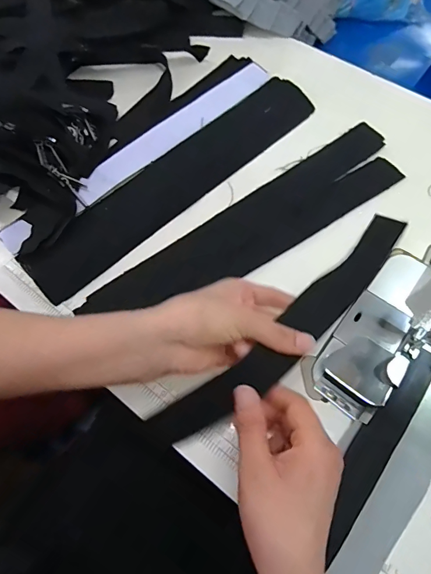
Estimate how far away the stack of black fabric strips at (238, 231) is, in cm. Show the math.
Opposite edges: (78, 314), (371, 128)
Real size: about 39.0 cm
Size in the image = sqrt((371 - 78)^2 + (314 - 128)^2) = 347 px
Focal length: about 400 px
Depth = focal length * real size / size in the image = 400 * 39.0 / 347 = 45.0 cm
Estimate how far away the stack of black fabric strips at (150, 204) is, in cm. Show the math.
Opposite edges: (38, 286), (299, 88)
Real size: about 38.9 cm
Size in the image = sqrt((299 - 38)^2 + (286 - 88)^2) = 328 px
Depth = focal length * real size / size in the image = 400 * 38.9 / 328 = 47.4 cm
